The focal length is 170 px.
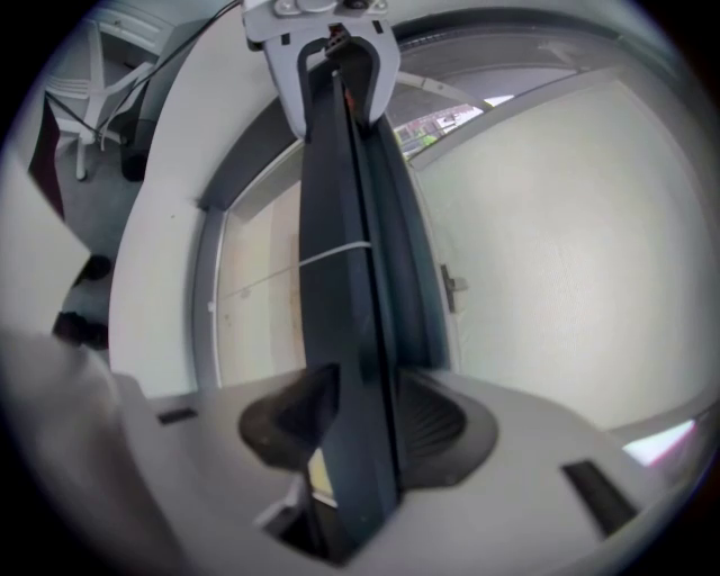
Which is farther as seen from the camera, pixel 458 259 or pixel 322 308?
pixel 458 259

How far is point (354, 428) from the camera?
11.8 centimetres

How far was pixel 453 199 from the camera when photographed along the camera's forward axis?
385 mm

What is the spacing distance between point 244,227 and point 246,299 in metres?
0.346

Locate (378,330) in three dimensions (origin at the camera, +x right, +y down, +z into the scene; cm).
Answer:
(1.0, 3.3, 11.9)

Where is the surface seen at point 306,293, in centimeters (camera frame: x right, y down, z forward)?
(-5.6, 0.9, 15.9)

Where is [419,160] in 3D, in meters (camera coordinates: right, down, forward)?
(0.164, -0.373, 0.430)

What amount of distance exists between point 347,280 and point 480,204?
403mm

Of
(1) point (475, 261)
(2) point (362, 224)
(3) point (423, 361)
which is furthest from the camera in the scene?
(1) point (475, 261)

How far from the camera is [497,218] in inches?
12.16

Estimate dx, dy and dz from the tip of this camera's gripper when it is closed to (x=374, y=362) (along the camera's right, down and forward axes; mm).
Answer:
(14, 4, 8)

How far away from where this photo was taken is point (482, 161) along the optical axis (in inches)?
12.75

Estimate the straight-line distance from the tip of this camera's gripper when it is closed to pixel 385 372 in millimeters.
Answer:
25

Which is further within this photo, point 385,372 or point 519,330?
point 519,330

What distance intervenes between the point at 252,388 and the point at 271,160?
0.593 m

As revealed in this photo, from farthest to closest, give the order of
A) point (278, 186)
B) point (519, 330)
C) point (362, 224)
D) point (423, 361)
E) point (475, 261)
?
point (278, 186) → point (475, 261) → point (519, 330) → point (362, 224) → point (423, 361)

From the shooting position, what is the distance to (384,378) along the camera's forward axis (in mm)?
112

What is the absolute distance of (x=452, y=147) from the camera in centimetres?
37.2

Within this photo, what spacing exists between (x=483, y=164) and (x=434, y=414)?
0.520 m

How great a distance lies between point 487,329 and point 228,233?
0.928 metres

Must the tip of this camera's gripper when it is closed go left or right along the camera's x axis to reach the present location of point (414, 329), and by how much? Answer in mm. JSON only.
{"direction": "right", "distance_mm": 42}

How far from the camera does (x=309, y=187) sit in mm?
177

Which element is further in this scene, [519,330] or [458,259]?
[458,259]

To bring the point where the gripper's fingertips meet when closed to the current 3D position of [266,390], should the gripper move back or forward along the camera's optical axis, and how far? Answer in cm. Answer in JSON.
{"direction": "back", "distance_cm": 4.8}

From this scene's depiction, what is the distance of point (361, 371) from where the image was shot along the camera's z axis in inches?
4.64

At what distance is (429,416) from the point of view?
6.9cm

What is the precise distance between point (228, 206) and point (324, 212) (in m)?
0.691
